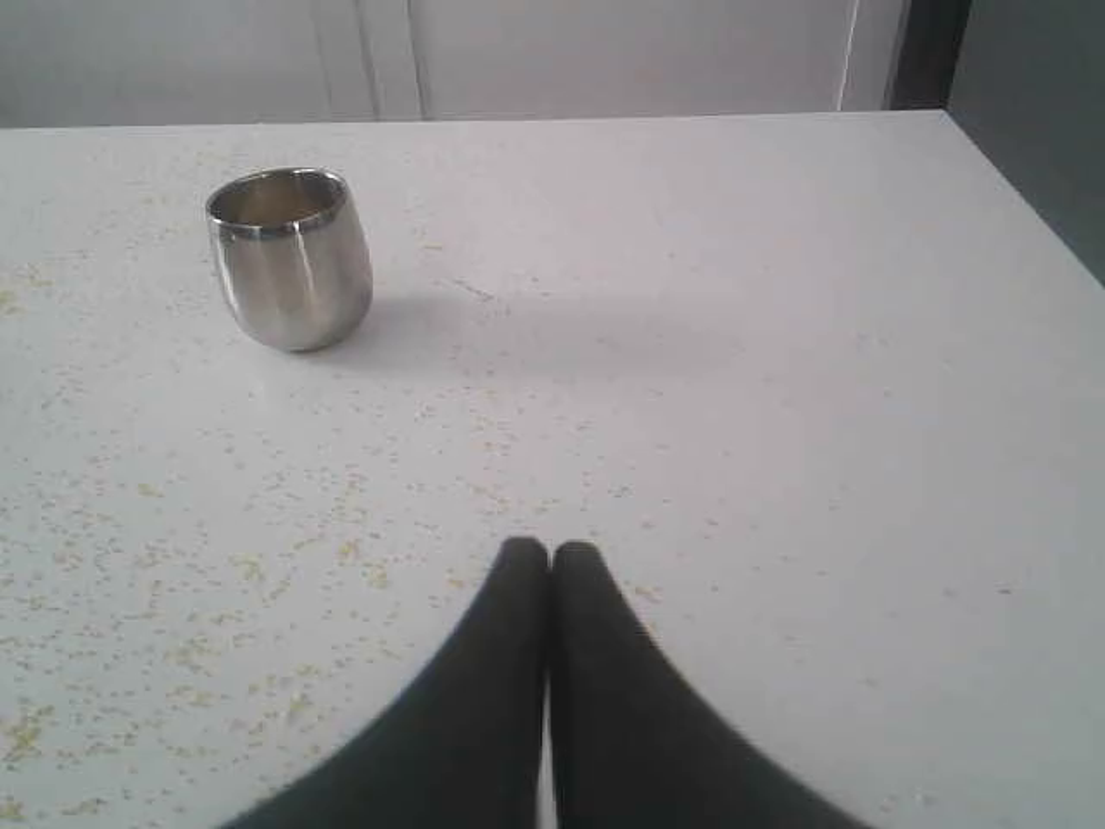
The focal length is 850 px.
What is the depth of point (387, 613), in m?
0.316
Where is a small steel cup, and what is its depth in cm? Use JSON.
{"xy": [289, 249], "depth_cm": 39.9}
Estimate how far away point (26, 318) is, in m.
0.489
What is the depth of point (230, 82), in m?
1.155
